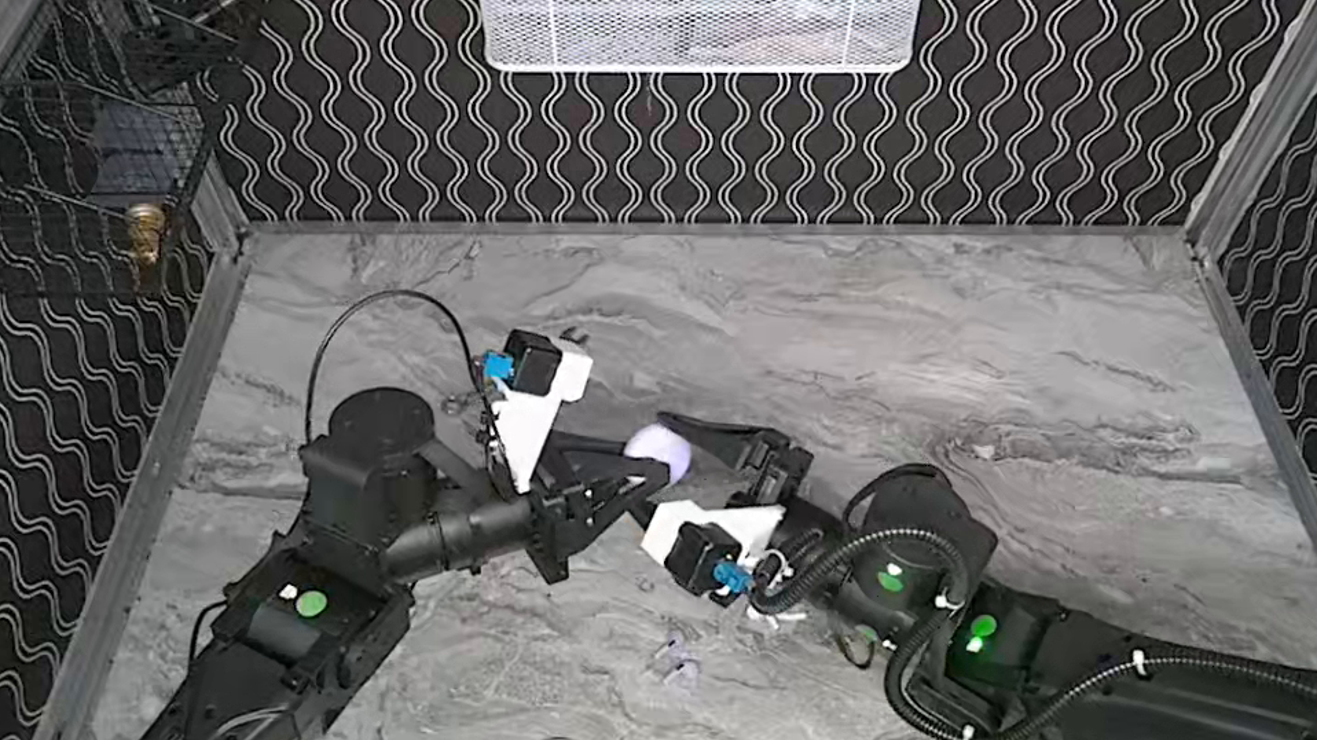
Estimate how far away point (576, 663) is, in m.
0.90
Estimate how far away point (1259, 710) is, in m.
0.49
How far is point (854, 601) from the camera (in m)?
0.61
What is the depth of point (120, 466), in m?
1.04
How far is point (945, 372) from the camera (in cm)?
110.5
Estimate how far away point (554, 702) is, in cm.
87.9
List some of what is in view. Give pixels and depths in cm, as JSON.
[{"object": "black wire basket", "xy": [87, 138], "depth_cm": 93.1}]
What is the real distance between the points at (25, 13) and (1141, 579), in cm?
108.6
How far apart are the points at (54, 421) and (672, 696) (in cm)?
60.5
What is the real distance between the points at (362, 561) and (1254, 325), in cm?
106.8
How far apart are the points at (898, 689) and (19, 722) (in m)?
0.76
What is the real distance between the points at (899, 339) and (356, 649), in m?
0.74
